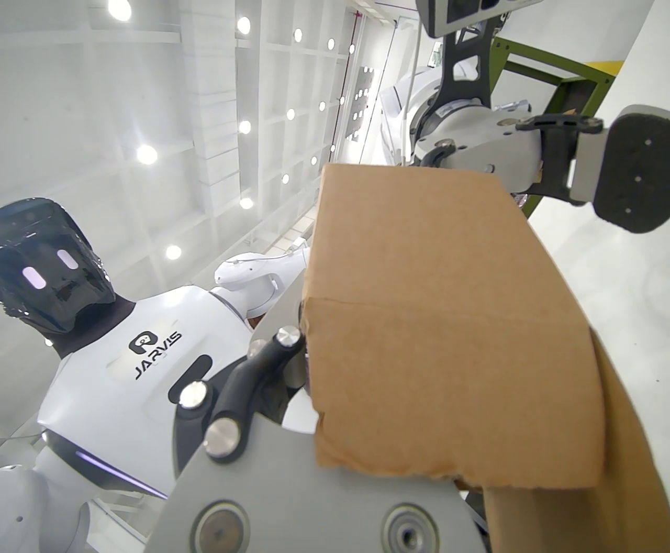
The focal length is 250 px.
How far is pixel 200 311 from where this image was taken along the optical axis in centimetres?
39.7

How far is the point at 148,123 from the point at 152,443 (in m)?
4.236

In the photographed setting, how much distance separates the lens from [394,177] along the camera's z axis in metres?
0.109

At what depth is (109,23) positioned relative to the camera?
94.82 inches

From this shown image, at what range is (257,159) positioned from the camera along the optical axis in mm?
4846

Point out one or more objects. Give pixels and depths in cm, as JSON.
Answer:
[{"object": "carton", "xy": [445, 336], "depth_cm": 6.0}]

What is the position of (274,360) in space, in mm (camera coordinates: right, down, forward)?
(-16, 29, 75)

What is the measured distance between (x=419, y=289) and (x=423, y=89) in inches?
9.03

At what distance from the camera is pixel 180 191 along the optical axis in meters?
3.975

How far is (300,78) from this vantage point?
5.024m

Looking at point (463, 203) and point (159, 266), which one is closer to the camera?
point (463, 203)

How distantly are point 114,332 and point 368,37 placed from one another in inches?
309.59

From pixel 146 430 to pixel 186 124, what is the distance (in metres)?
4.524

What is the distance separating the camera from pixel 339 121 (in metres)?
6.499

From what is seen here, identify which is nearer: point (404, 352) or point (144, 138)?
point (404, 352)

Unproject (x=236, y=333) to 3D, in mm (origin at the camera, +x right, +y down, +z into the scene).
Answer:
(-147, 113, 407)

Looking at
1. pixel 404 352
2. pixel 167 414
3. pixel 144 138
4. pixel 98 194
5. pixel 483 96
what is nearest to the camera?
pixel 404 352

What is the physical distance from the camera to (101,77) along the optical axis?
2.538 meters
